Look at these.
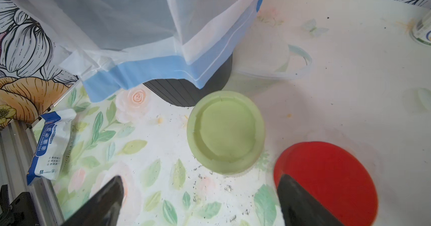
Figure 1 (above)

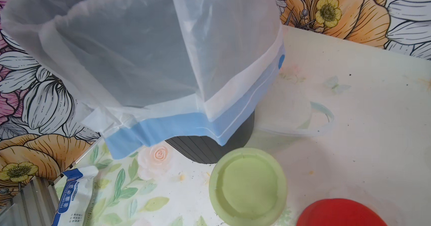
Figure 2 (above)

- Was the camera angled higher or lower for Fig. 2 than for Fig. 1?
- higher
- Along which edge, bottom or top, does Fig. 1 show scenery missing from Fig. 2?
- bottom
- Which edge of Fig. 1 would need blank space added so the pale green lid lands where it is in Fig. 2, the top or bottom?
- top
